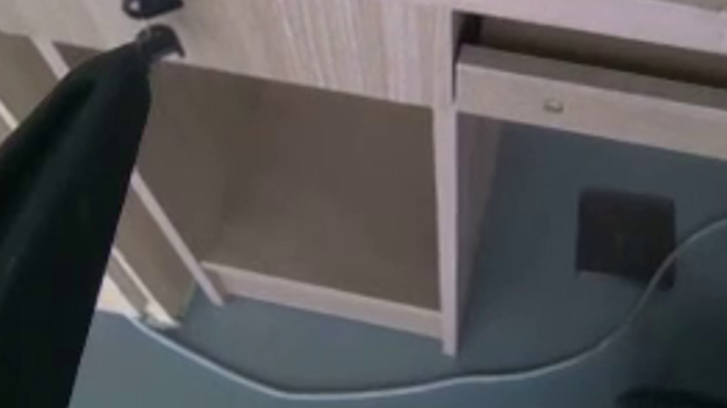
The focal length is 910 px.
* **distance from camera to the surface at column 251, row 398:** 99.4 cm.
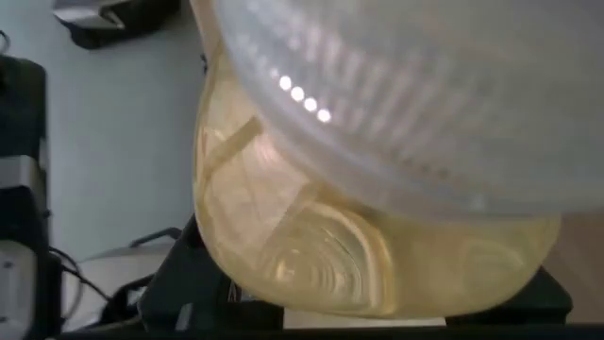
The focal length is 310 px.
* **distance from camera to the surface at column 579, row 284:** 34.7 cm.
